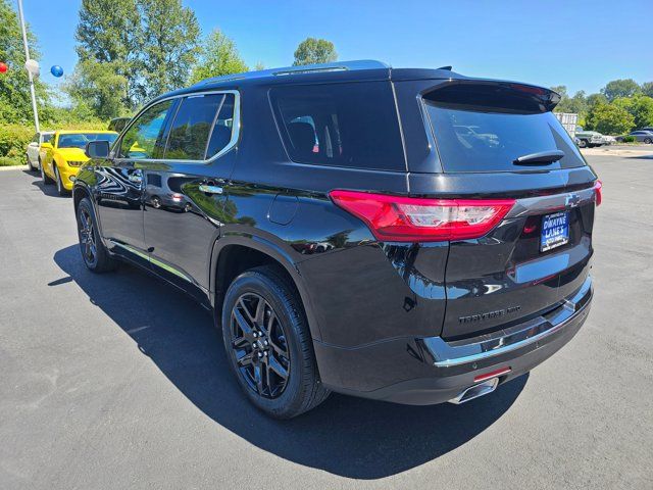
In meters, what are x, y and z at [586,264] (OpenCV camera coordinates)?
(1.49, 0.11, 2.57)

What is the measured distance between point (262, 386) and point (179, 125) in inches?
81.8

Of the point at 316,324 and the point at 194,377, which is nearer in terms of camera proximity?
the point at 316,324

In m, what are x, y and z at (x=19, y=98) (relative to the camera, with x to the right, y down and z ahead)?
(-23.40, -11.17, 34.09)

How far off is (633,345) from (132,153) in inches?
176

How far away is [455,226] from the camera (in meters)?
1.82

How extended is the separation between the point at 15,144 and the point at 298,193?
24024 mm

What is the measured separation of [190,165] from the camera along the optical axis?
310 centimetres

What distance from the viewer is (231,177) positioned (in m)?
2.69

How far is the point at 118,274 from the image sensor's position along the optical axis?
17.1 feet

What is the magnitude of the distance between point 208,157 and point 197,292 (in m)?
0.95

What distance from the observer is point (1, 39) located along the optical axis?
3212 centimetres

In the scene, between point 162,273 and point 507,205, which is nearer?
point 507,205

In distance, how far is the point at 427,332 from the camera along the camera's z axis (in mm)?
1861

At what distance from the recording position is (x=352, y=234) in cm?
196

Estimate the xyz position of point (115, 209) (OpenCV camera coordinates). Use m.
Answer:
(-1.98, -0.33, 4.20)

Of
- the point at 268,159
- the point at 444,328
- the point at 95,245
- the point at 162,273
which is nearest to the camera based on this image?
the point at 444,328

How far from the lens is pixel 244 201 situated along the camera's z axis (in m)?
2.54

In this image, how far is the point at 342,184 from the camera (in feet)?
6.67

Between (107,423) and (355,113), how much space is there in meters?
2.20

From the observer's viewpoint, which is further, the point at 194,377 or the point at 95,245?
the point at 95,245

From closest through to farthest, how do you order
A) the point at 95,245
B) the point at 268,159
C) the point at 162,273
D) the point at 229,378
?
the point at 268,159, the point at 229,378, the point at 162,273, the point at 95,245

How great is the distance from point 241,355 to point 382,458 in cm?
104
